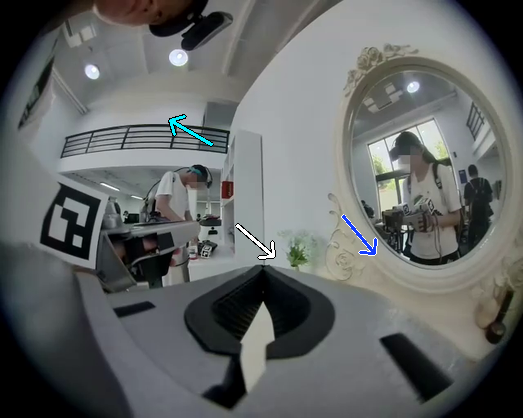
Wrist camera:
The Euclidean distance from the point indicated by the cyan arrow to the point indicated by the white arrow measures 4.62 m.
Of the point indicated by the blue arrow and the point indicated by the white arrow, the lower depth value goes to the point indicated by the blue arrow.
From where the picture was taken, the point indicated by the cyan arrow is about 2.80 m away.
